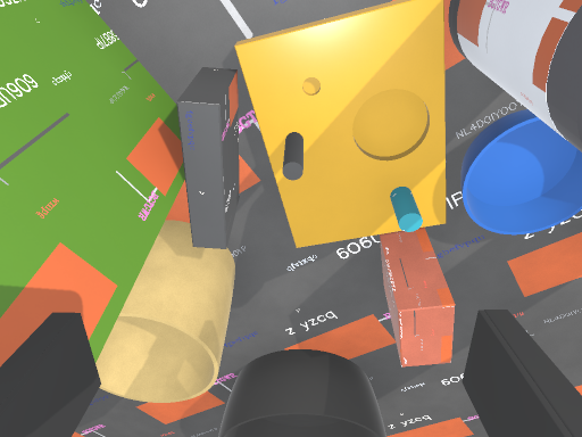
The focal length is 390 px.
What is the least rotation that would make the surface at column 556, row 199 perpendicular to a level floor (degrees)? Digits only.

16

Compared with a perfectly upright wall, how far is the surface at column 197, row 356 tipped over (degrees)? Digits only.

1

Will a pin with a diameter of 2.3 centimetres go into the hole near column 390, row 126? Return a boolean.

true

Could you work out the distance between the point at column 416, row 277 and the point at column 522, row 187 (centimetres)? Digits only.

10.0

